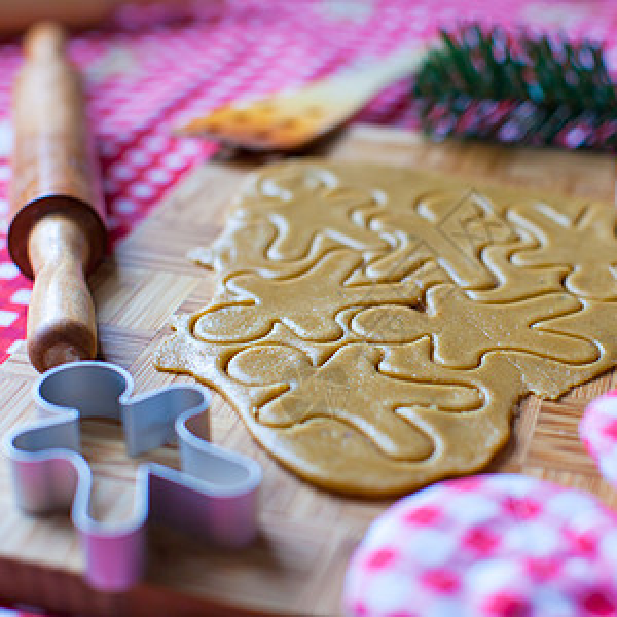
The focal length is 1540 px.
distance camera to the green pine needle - 36 in
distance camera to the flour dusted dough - 29 in
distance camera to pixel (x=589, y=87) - 36 in
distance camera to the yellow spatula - 38 in
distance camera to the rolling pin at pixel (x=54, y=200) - 30 in
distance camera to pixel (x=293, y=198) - 33 in
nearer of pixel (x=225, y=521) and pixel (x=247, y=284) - Pixel (x=225, y=521)
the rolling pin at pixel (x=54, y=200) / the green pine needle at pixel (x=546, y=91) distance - 12 in
